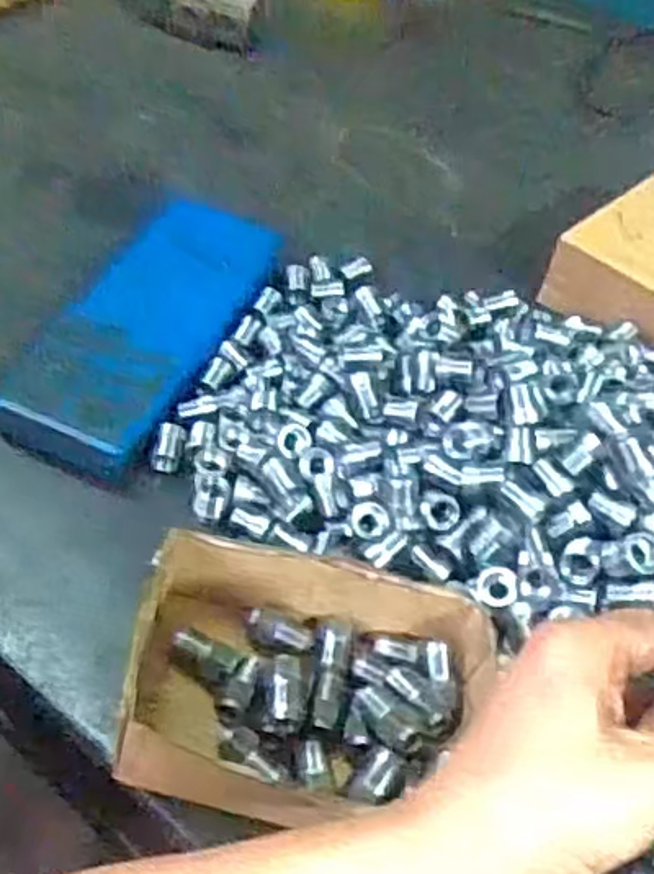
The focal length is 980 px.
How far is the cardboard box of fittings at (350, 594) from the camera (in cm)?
47.0
